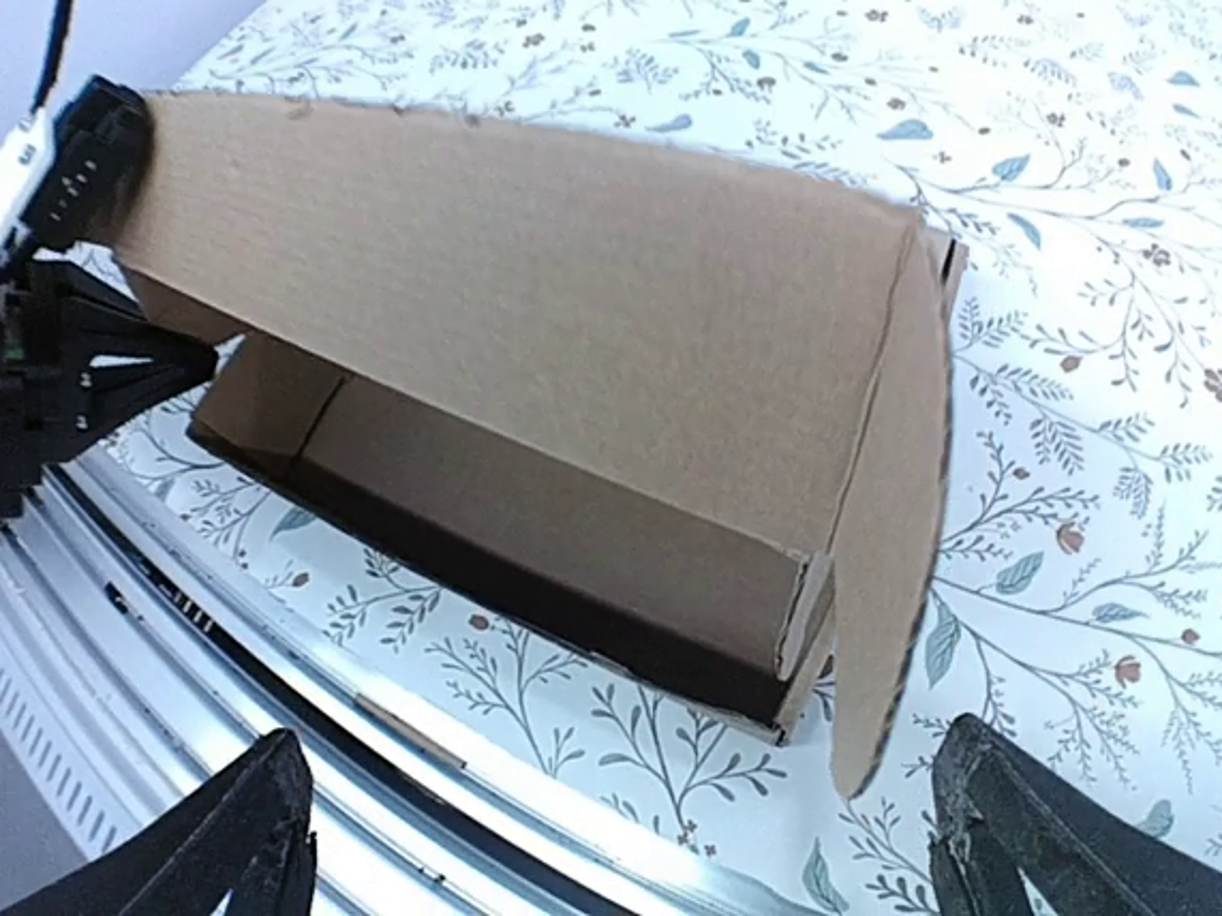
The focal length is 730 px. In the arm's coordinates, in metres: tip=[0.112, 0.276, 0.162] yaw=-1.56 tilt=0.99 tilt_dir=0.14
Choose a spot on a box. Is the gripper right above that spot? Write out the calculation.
Box: at (617, 382)
Spot straight below the gripper: (713, 785)
Gap right in the picture ≈ 0.002 m
Gap up in the picture ≈ 0.063 m
Picture right, in the arm's axes = (cos(yaw), sin(yaw)) = (cos(-1.56), sin(-1.56)) = (0.011, -1.000)
Picture up, in the arm's axes = (-sin(yaw), cos(yaw)) = (1.000, 0.011)
Move = gap right · picture right + gap up · picture up = 0.002 · (0.011, -1.000) + 0.063 · (1.000, 0.011) = (0.063, -0.001) m
New position = tip + move = (0.112, 0.276) + (0.063, -0.001) = (0.175, 0.275) m
Length of the move = √(0.063² + (-0.001)²) = 0.063 m
Lined up (within 0.02 m)? 0.063 ≥ 0.02, so no
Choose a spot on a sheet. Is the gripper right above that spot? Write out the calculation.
Sheet: at (1077, 103)
Spot straight below the gripper: (713, 785)
Gap right in the picture ≈ 0.253 m
Gap up in the picture ≈ 0.323 m
Picture right, in the arm's axes = (cos(yaw), sin(yaw)) = (cos(-1.56), sin(-1.56)) = (0.011, -1.000)
Picture up, in the arm's axes = (-sin(yaw), cos(yaw)) = (1.000, 0.011)
Move = gap right · picture right + gap up · picture up = 0.253 · (0.011, -1.000) + 0.323 · (1.000, 0.011) = (0.326, -0.249) m
New position = tip + move = (0.112, 0.276) + (0.326, -0.249) = (0.438, 0.027) m
Length of the move = √(0.326² + (-0.249)²) = 0.410 m
Lined up (within 0.02 m)? 0.410 ≥ 0.02, so no
